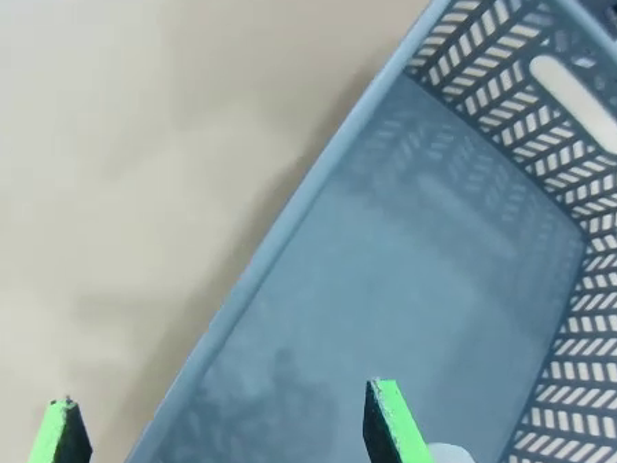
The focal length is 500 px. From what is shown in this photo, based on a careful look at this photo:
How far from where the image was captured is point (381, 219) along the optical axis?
0.288 metres

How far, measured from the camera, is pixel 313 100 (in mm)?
294

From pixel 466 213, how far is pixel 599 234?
4.51 inches

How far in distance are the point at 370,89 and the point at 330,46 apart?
0.161 metres

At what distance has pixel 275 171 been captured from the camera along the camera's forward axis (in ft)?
0.911

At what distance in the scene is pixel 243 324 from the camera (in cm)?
25.3

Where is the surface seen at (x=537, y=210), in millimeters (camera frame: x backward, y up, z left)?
(-328, 17, -162)

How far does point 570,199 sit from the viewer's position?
32.2 centimetres

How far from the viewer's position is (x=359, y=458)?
25.6 centimetres

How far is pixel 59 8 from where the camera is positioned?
258 mm

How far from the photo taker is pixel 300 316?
26.3 cm

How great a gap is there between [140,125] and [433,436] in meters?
0.245

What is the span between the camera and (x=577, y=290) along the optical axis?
0.321m

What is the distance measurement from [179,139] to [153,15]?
0.280 feet

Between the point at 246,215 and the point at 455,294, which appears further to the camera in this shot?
the point at 455,294

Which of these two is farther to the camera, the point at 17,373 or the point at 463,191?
the point at 463,191

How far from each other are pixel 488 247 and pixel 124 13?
27.2 cm

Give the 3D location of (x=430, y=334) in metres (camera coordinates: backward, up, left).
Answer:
(-0.284, -0.060, -0.072)

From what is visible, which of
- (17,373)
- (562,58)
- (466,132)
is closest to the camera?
(17,373)

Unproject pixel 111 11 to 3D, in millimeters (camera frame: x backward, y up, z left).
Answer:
(-268, 136, 119)

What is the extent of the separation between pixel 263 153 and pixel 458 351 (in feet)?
0.540

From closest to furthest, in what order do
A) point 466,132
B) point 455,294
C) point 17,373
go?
point 17,373 < point 455,294 < point 466,132

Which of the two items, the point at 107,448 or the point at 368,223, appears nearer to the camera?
the point at 107,448
